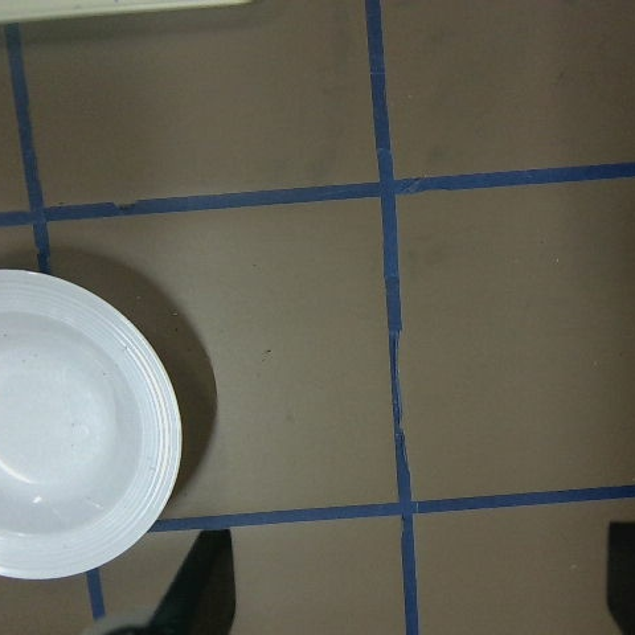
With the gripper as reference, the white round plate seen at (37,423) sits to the left.
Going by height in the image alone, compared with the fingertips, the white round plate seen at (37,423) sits higher.
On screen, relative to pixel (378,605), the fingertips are higher.
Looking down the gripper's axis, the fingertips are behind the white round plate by 284 millimeters.
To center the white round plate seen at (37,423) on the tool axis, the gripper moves 256 millimeters to the left and 52 millimeters down.
